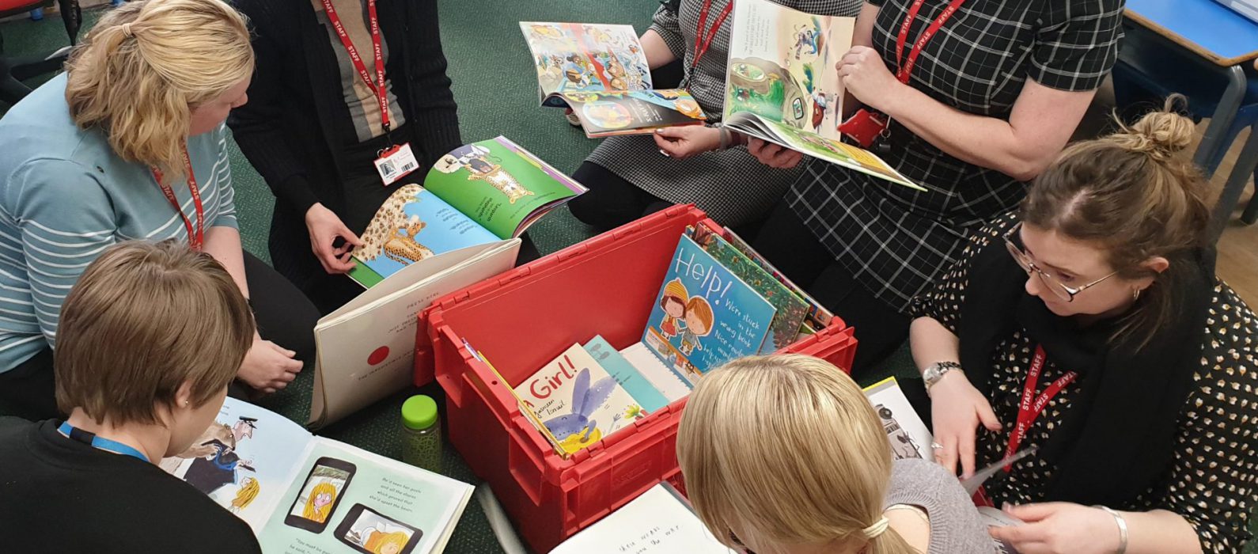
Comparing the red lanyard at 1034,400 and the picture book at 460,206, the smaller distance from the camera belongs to the red lanyard.
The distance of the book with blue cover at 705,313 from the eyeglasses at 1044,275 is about 0.7 meters.
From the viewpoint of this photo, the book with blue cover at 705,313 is 2.2 meters away.
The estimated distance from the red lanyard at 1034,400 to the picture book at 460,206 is 1.1 meters.
